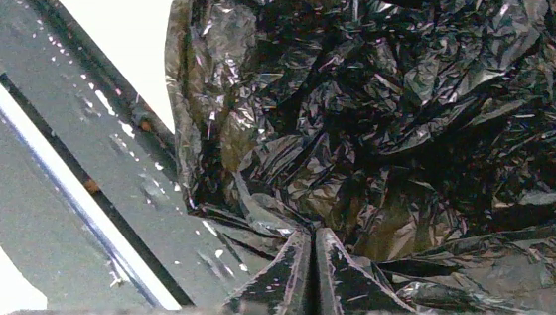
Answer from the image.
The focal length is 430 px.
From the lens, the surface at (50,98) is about 0.289 m away.
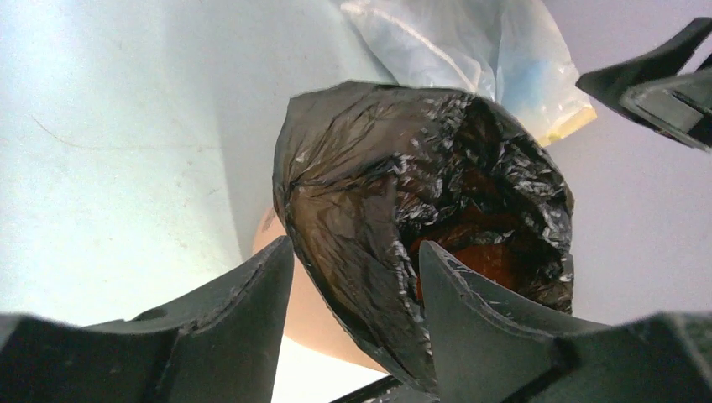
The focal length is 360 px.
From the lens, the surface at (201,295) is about 0.087 m away.
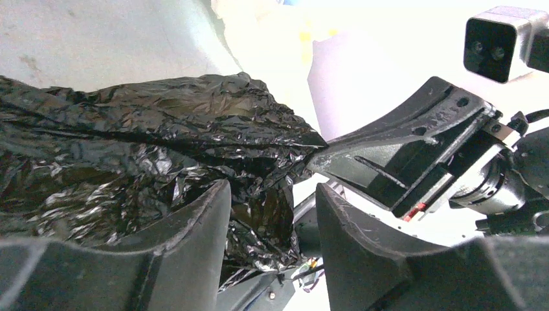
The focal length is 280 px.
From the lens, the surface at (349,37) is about 0.696 m away.
